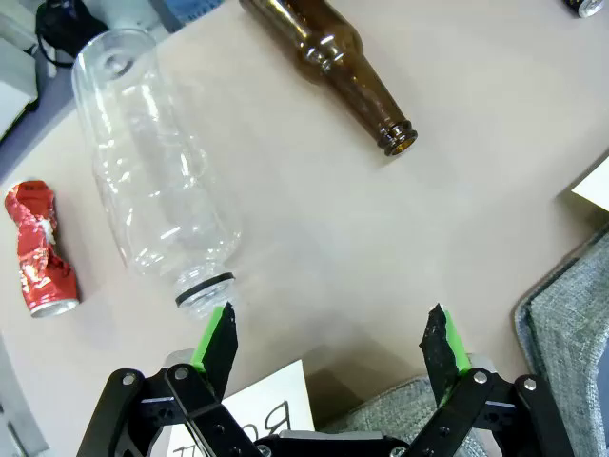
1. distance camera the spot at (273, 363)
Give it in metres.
0.240 metres
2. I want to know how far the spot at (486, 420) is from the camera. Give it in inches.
3.4 inches
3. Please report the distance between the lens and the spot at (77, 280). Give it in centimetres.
27.5 centimetres
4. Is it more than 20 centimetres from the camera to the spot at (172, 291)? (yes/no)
Yes
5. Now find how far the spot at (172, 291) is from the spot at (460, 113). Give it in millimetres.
263 millimetres
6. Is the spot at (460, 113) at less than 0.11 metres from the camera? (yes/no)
No
